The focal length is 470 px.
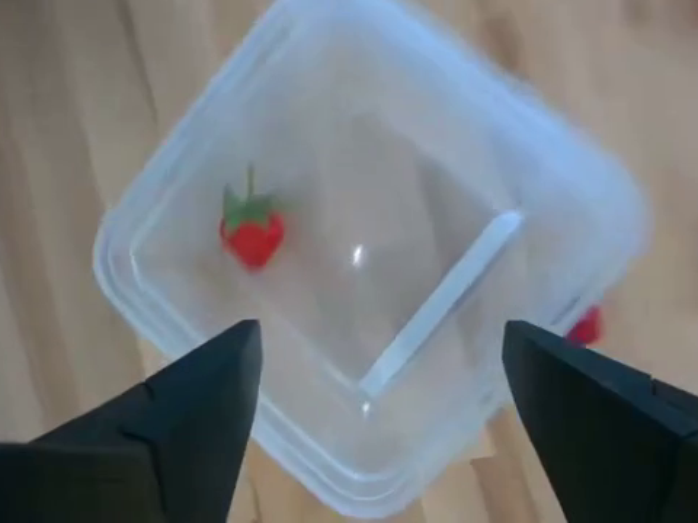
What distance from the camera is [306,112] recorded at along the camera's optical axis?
0.258 metres

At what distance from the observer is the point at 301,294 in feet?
0.843

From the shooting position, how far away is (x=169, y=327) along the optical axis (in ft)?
0.679

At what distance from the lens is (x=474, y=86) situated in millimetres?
189

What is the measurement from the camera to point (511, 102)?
7.16 inches

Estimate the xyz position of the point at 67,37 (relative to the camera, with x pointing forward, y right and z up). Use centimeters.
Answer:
(28.0, -16.8, 13.4)

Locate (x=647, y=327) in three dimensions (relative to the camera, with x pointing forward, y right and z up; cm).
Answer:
(23.2, 14.8, -3.3)

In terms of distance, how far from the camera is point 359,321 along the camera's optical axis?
253 millimetres

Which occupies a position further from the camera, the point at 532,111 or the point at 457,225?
the point at 457,225

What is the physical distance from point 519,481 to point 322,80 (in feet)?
0.769

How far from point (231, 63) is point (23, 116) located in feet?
0.538

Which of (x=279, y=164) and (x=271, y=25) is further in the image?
(x=279, y=164)

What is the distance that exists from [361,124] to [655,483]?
21.9 cm

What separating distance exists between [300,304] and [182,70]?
149mm

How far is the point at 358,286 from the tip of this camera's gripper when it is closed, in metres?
0.144

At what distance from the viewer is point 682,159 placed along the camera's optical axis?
0.755ft

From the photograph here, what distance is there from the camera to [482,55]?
0.245 meters

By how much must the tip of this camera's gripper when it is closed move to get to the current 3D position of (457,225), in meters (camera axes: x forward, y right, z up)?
(0.136, 0.045, 0.036)

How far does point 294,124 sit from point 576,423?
0.710 feet

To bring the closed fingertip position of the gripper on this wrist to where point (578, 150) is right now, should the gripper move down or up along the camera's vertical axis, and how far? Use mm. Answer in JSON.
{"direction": "up", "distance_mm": 59}

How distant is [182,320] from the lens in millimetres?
214

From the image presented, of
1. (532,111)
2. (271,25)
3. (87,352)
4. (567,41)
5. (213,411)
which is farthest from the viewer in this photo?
(87,352)

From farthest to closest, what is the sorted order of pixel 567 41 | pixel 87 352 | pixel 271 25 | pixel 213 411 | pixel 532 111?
pixel 87 352, pixel 567 41, pixel 271 25, pixel 532 111, pixel 213 411

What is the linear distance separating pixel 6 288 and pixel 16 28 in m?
0.158

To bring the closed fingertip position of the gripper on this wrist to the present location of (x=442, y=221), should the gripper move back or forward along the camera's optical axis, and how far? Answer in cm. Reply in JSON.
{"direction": "forward", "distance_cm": 13.7}

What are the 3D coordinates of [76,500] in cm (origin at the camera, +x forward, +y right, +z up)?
(4.3, -2.5, -2.2)

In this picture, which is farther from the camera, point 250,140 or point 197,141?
point 250,140
